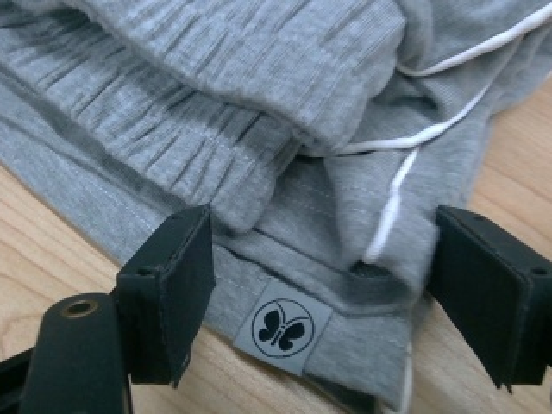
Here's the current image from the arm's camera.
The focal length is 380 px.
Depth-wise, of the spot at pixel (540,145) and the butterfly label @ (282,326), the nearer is the butterfly label @ (282,326).
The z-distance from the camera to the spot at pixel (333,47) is 93 millimetres.
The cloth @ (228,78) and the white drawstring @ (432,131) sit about 56 millimetres from each other.
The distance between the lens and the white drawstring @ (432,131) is 99 millimetres.
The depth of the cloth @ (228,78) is 97 millimetres.
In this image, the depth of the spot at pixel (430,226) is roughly 86 millimetres.
